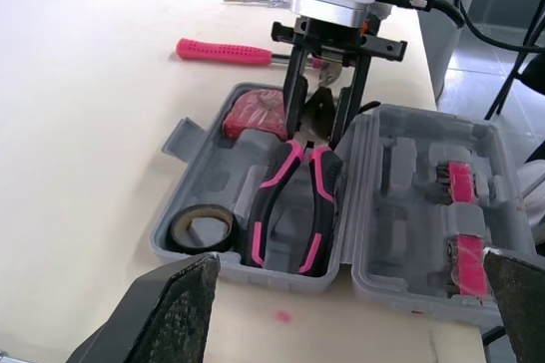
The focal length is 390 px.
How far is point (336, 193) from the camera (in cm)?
27.0
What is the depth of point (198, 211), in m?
0.259
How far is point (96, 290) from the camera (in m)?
0.240
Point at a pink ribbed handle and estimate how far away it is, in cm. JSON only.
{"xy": [188, 48], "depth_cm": 40.1}
